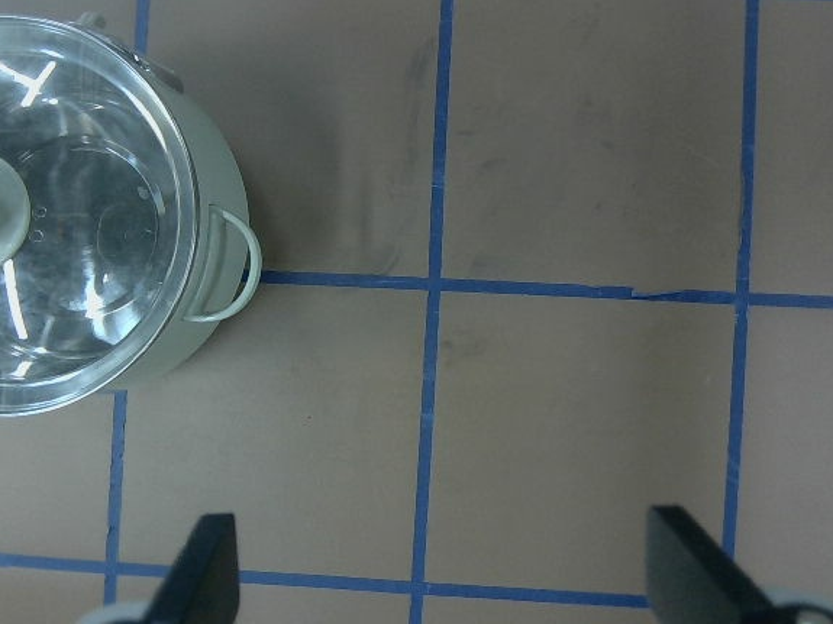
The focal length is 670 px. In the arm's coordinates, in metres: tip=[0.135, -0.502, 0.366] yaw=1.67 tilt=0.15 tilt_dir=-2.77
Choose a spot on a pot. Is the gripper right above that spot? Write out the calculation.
Pot: at (87, 241)
Spot straight below the gripper: (423, 377)
Error right in the picture ≈ -0.223 m
Error up in the picture ≈ 0.103 m
Picture right, in the arm's axes = (cos(yaw), sin(yaw)) = (cos(1.67), sin(1.67)) = (-0.099, 0.995)
Picture up, in the arm's axes = (-sin(yaw), cos(yaw)) = (-0.995, -0.099)
Move = error right × picture right + error up × picture up = -0.223 × (-0.099, 0.995) + 0.103 × (-0.995, -0.099) = (-0.080, -0.232) m
Goal = tip + move = (0.135, -0.502) + (-0.080, -0.232) = (0.055, -0.734) m
Distance to move = √((-0.080)² + (-0.232)²) = 0.245 m
Lined up (within 0.02 m)? 0.245 ≥ 0.02, so no
